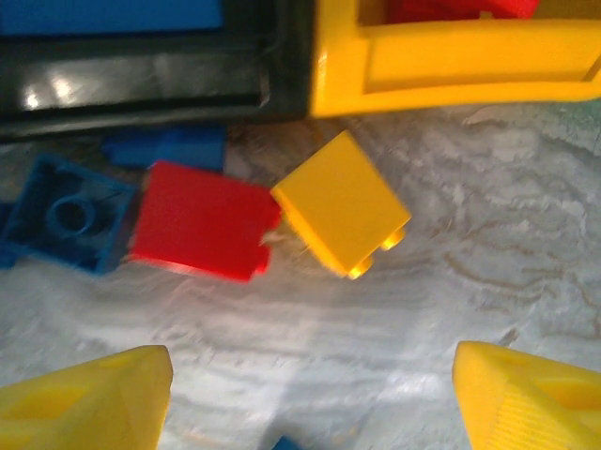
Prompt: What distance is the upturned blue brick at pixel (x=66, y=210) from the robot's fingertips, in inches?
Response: 3.8 inches

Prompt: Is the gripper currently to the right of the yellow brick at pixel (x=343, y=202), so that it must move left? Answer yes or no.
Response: no

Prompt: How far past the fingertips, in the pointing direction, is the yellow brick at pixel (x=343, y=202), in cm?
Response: 4.7 centimetres

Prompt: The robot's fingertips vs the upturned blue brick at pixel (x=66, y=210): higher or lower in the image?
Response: lower

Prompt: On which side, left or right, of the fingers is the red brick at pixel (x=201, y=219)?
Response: left

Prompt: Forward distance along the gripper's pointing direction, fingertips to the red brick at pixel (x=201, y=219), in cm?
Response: 3.7 centimetres

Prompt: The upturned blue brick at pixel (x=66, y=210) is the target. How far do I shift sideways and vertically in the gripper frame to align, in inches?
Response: 3.2 inches left; 0.9 inches up

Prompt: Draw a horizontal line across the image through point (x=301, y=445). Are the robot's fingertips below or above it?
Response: above

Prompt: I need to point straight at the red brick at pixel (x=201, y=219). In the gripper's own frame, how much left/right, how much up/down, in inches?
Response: 1.4 inches left; 0.9 inches up

